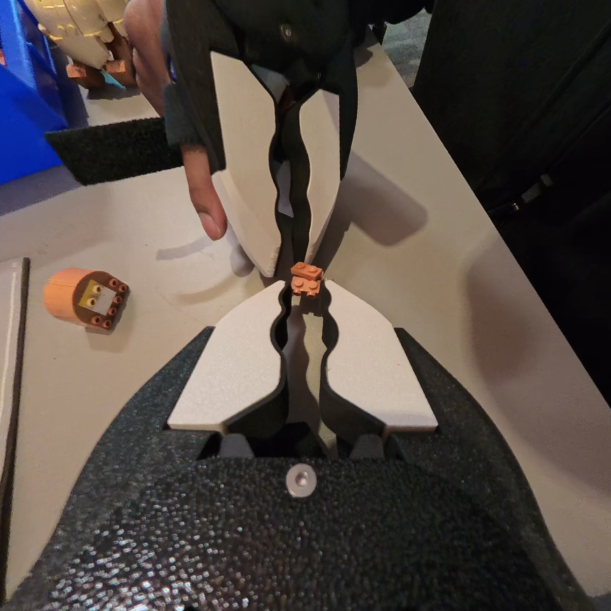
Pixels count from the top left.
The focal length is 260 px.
Operator: the depth at the pale table at (132, 380) in cm? Answer in JSON.
Robot: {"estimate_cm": 14.9}
Operator: how far apart the tan brick model at (82, 33) and the black mat at (112, 149)
[cm] Answer in JSON.
Robot: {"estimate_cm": 18.0}
Operator: Quick one: the black mat at (112, 149) nearer the lens than the blue bin at (23, 115)? Answer in JSON.
Robot: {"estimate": true}
Operator: does the camera sit more than 30 cm from the surface at (0, 273)
Answer in JSON.
Robot: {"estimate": false}
